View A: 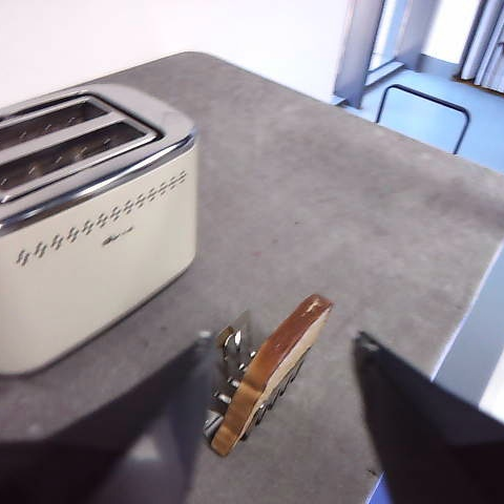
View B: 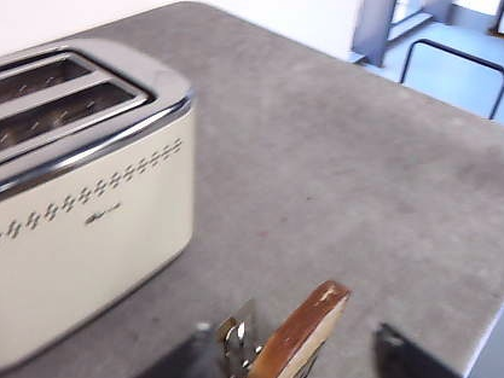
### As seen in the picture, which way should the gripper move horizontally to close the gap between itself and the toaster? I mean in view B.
left

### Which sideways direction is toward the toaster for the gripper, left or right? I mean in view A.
left

